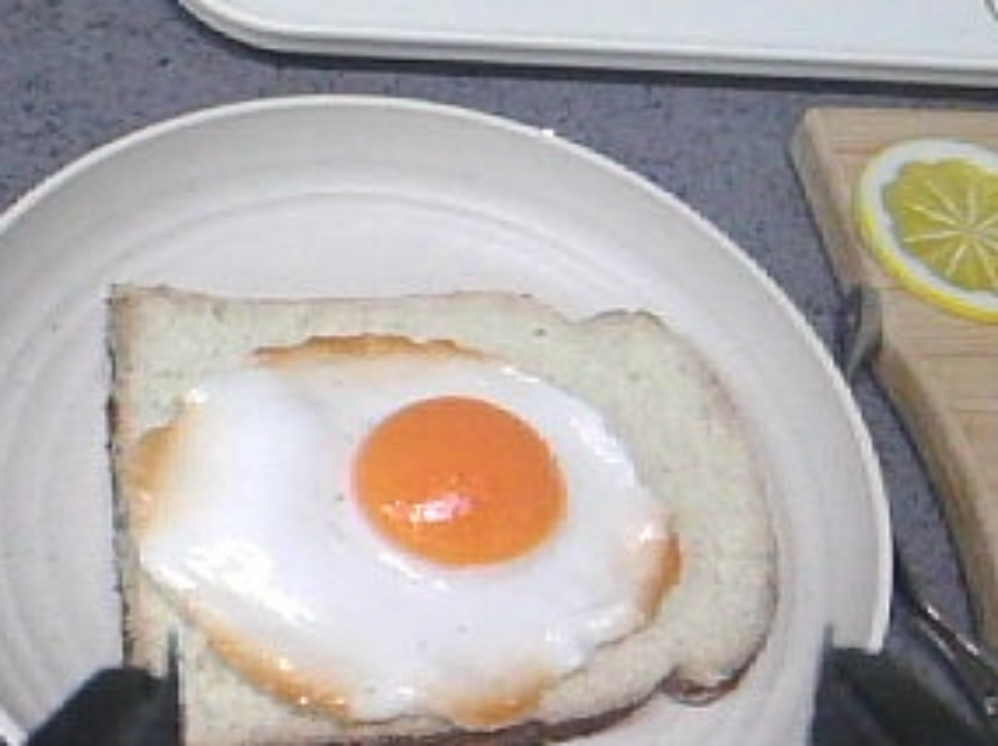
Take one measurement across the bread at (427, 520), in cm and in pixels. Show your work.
Real size ≈ 13.4 cm
Endpoints: (117, 536), (764, 504)
Size in the image = √((764 - 117)² + (536 - 504)²) = 648 px
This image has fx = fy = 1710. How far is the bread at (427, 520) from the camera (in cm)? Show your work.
Distance from the camera = focal length · real size / size in the image = 1710 · 13.4 / 648 = 35.4 cm
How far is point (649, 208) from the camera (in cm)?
40.0
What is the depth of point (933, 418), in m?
0.39
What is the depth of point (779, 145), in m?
0.46
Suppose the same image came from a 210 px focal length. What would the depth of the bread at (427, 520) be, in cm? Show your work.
Distance from the camera = focal length · real size / size in the image = 210 · 13.4 / 648 = 4.3 cm
